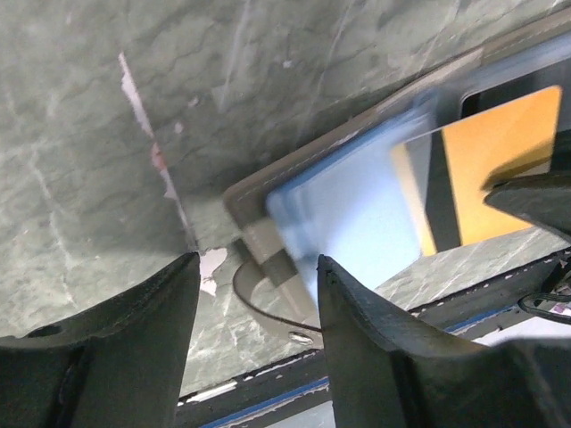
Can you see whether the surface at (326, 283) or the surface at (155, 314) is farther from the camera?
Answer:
the surface at (326, 283)
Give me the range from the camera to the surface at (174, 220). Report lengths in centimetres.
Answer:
14 centimeters
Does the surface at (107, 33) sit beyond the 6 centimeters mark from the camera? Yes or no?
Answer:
yes
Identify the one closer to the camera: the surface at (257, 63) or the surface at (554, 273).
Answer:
the surface at (257, 63)
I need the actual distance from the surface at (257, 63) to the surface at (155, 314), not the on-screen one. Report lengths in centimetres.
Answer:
7 centimeters
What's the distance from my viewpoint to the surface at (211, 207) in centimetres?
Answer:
14 centimeters
